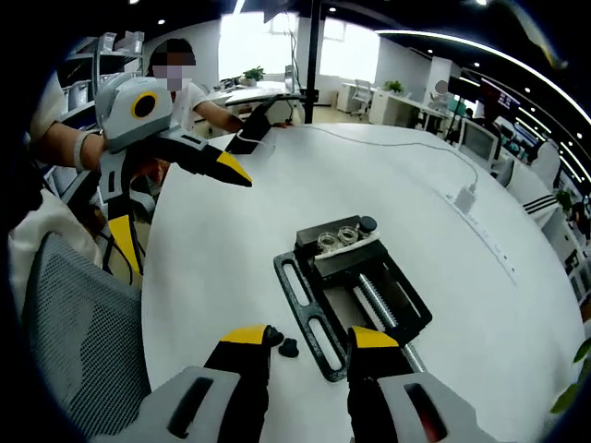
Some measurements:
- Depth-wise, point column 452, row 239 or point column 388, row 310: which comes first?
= point column 388, row 310
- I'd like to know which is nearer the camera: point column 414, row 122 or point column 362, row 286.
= point column 362, row 286
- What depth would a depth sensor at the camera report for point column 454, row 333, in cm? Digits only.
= 16.5
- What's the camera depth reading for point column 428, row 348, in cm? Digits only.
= 15.8
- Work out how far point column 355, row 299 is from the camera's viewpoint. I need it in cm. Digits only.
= 17.7
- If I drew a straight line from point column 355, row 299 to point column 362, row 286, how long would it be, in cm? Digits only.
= 1.4
